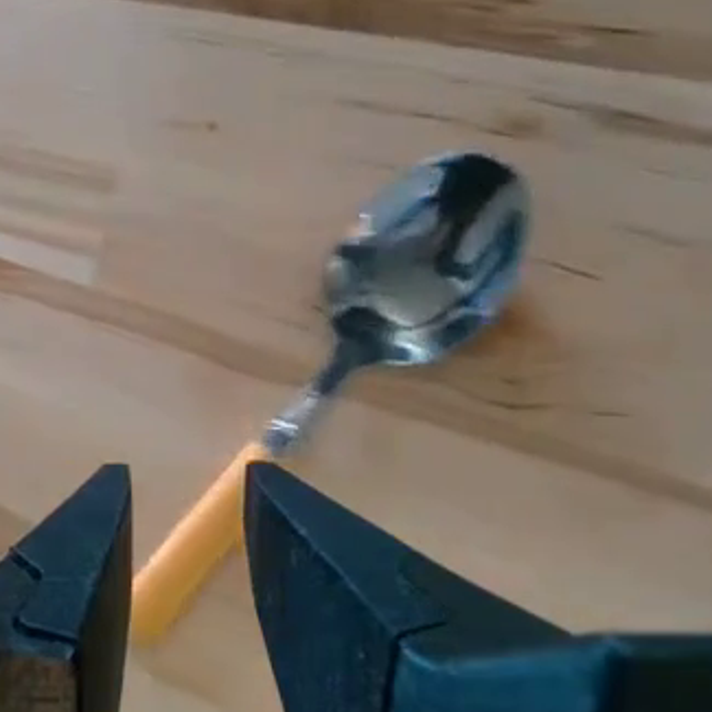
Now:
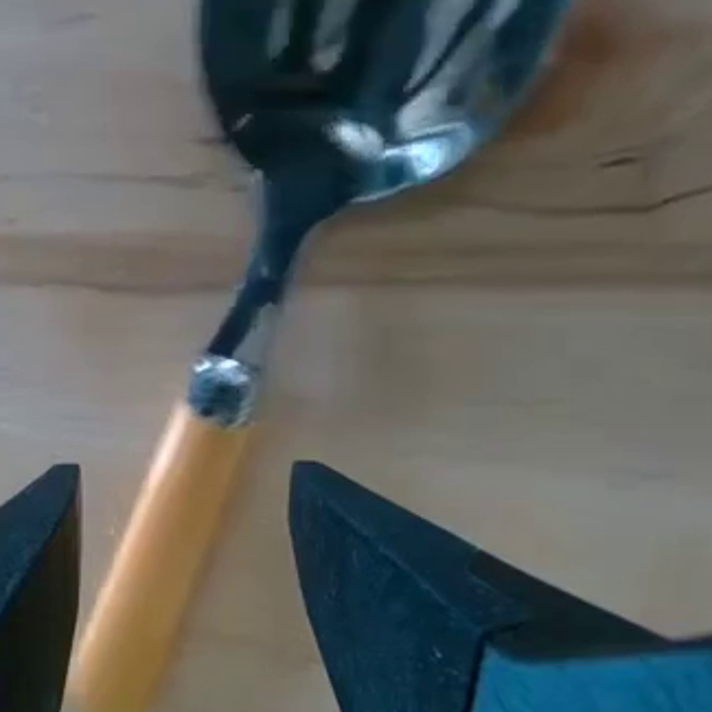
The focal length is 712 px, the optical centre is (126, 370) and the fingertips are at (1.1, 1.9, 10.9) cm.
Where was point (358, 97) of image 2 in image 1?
[398, 314]
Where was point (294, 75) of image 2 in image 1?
[368, 293]
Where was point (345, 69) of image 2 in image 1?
[396, 299]
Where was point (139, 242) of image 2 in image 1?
[255, 346]
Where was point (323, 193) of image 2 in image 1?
[365, 353]
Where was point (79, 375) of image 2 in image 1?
[193, 408]
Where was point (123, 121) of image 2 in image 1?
[271, 283]
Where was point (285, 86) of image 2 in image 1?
[362, 297]
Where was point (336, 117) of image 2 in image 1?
[385, 319]
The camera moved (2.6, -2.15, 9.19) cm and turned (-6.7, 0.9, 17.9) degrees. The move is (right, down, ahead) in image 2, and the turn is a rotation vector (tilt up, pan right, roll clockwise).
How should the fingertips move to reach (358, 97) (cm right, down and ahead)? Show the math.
In image 1: (398, 314)
Lens distortion: small
Without the rotation = (398, 314) rotated by (6.7, -0.9, -17.9) degrees = (348, 150)
Parallax in y = 150 - 97 = 53 px
Pixels from centre = 150 - 370 = -220 px
Depth = (focal length × move down - pixels from centre × move ahead) / parallax = (712 × (-2.15) - (-220) × 9.19) / 53 = (-1530.8 - (-2021.8)) / 53 = 491 / 53 = 9.3 cm
Right of the camera = (x - centre x) × depth / focal length = (358 - 126) × 9.3 / 712 = 3.0 cm
Down from the camera = (y - centre y) × depth / focal length = (97 - 370) × 9.3 / 712 = -3.6 cm
Offset = (right, down, depth) - fingertips = (3.0, -3.6, 9.3) - (1.1, 1.9, 10.9) = (1.9, -5.5, -1.6) cm
Between the fingers? no
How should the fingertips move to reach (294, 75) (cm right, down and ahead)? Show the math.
In image 1: (368, 293)
Lens distortion: small
Without the rotation = (368, 293) rotated by (6.7, -0.9, -17.9) degrees = (313, 138)
Parallax in y = 138 - 75 = 63 px
Pixels from centre = 138 - 370 = -232 px
Depth = (focal length × move down - pixels from centre × move ahead) / parallax = (712 × (-2.15) - (-232) × 9.19) / 63 = (-1530.8 - (-2132.08)) / 63 = 601.28 / 63 = 9.5 cm
Right of the camera = (x - centre x) × depth / focal length = (294 - 126) × 9.5 / 712 = 2.2 cm
Down from the camera = (y - centre y) × depth / focal length = (75 - 370) × 9.5 / 712 = -3.9 cm
Offset = (right, down, depth) - fingertips = (2.2, -3.9, 9.5) - (1.1, 1.9, 10.9) = (1.1, -5.8, -1.4) cm
Between the fingers? no
